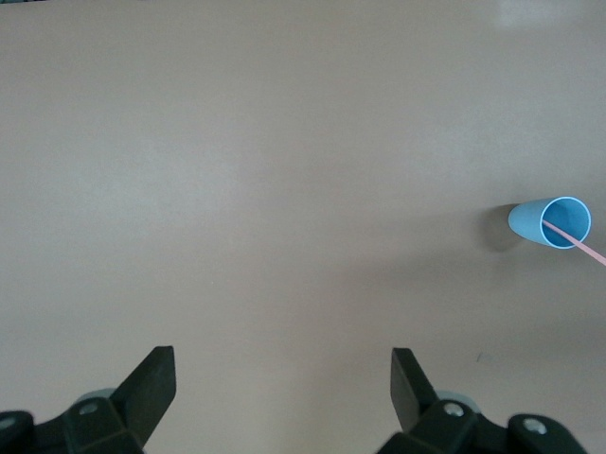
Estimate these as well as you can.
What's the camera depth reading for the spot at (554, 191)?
0.637 m

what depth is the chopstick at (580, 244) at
0.513 m

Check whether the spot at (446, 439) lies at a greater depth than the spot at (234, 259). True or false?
false

